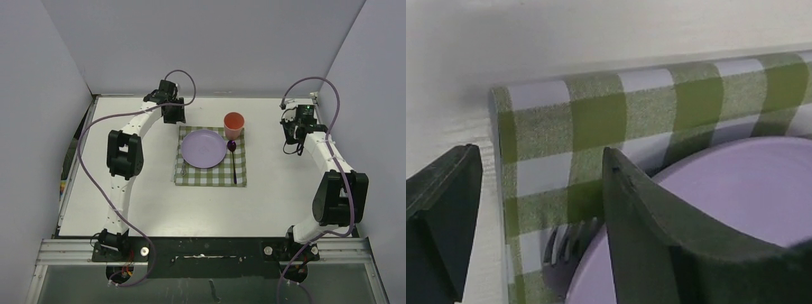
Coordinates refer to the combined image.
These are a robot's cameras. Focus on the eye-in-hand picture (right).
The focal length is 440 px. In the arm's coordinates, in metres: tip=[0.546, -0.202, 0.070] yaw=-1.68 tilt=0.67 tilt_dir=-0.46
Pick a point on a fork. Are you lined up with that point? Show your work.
Fork: at (565, 241)
Where the gripper would land, going straight down: (520, 122)
Error right in the picture ≈ 0.025 m
Error up in the picture ≈ -0.071 m
Picture right, in the arm's axes = (cos(yaw), sin(yaw)) = (cos(-1.68), sin(-1.68)) = (-0.109, -0.994)
Picture up, in the arm's axes = (-sin(yaw), cos(yaw)) = (0.994, -0.109)
Move = error right · picture right + error up · picture up = 0.025 · (-0.109, -0.994) + (-0.071) · (0.994, -0.109) = (-0.073, -0.017) m
Target = tip + move = (0.546, -0.202) + (-0.073, -0.017) = (0.473, -0.219) m
Length of the move = √((-0.073)² + (-0.017)²) = 0.075 m
Lined up (within 0.02 m)? 0.075 ≥ 0.02, so no
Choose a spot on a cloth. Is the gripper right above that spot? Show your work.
Cloth: at (560, 123)
Where the gripper would land, going straight down: (520, 122)
Error right in the picture ≈ 0.017 m
Error up in the picture ≈ -0.002 m
Picture right, in the arm's axes = (cos(yaw), sin(yaw)) = (cos(-1.68), sin(-1.68)) = (-0.109, -0.994)
Picture up, in the arm's axes = (-sin(yaw), cos(yaw)) = (0.994, -0.109)
Move = error right · picture right + error up · picture up = 0.017 · (-0.109, -0.994) + (-0.002) · (0.994, -0.109) = (-0.004, -0.017) m
Target = tip + move = (0.546, -0.202) + (-0.004, -0.017) = (0.542, -0.219) m
Length of the move = √((-0.004)² + (-0.017)²) = 0.017 m
Lined up (within 0.02 m)? 0.017 < 0.02, so yes
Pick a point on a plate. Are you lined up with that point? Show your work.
Plate: at (751, 213)
Where the gripper would land, going straight down: (520, 122)
Error right in the picture ≈ 0.131 m
Error up in the picture ≈ -0.067 m
Picture right, in the arm's axes = (cos(yaw), sin(yaw)) = (cos(-1.68), sin(-1.68)) = (-0.109, -0.994)
Picture up, in the arm's axes = (-sin(yaw), cos(yaw)) = (0.994, -0.109)
Move = error right · picture right + error up · picture up = 0.131 · (-0.109, -0.994) + (-0.067) · (0.994, -0.109) = (-0.081, -0.123) m
Target = tip + move = (0.546, -0.202) + (-0.081, -0.123) = (0.465, -0.325) m
Length of the move = √((-0.081)² + (-0.123)²) = 0.147 m
Lined up (within 0.02 m)? 0.147 ≥ 0.02, so no
